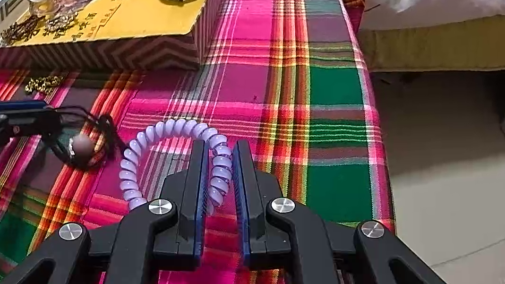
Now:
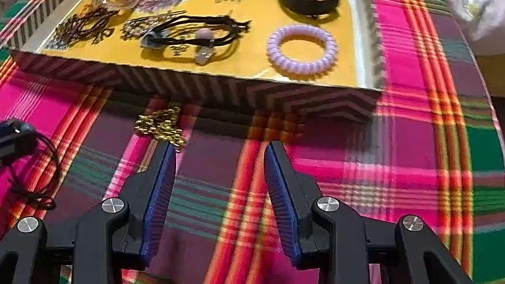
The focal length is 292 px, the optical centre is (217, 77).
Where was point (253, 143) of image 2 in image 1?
[106, 91]
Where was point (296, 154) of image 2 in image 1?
[132, 96]
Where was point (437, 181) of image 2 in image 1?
[262, 113]
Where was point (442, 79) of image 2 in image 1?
[294, 30]
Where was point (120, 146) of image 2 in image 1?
hidden
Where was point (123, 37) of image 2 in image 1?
[44, 33]
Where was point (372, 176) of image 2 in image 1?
[192, 109]
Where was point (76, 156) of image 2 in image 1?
hidden
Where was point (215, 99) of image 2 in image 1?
[85, 63]
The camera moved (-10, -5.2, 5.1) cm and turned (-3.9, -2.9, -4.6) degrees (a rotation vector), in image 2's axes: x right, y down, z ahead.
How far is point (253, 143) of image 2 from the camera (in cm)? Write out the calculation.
Same point in image 1: (106, 91)
Lens distortion: too large to triangulate
Depth by eye: about 17.6 cm
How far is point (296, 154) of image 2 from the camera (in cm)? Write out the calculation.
Same point in image 1: (132, 96)
Lens distortion: small
Corrected for the turn = (132, 96) rotated by (3.9, 2.9, 4.6) degrees = (147, 70)
Shift in x = 147 - 296 = -149 px
Pixels from centre = 147 - 217 = -70 px
Depth = (focal length * move right - pixels from centre * move ahead) / shift = (292 * (-10) - (-70) * 5.1) / (-149) = (-2920 - (-357)) / (-149) = -2563 / (-149) = 17.2 cm
